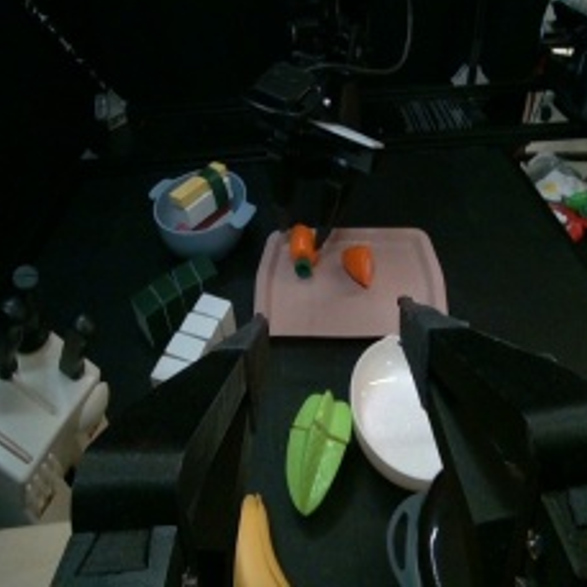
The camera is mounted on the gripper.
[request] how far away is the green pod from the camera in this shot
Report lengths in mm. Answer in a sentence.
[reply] The green pod is at a depth of 318 mm.
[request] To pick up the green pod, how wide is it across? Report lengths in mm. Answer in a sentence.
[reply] The green pod measures 45 mm across.
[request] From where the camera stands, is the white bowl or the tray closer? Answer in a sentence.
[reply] In the comparison between the white bowl and the tray, the closer to the camera is the white bowl.
